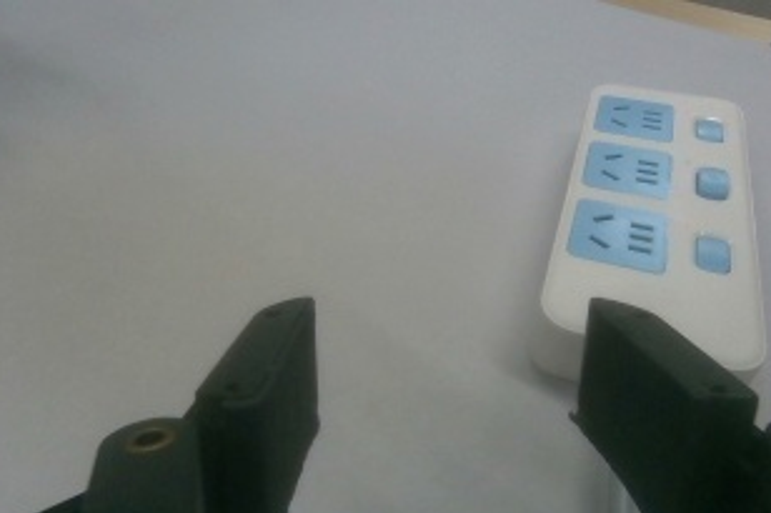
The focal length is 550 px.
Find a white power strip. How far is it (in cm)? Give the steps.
Position in the image: (654, 231)
Edge pixels: (557, 233), (753, 230)
Apparent size = √((753 - 557)² + (233 - 230)²) = 196 px
Physical size ≈ 7.3 cm
Distance from the camera = focal length × physical size / apparent size = 550 × 7.3 / 196 = 20.5 cm
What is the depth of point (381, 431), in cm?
18.2
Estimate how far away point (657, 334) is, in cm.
8.4
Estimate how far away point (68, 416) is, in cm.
18.8
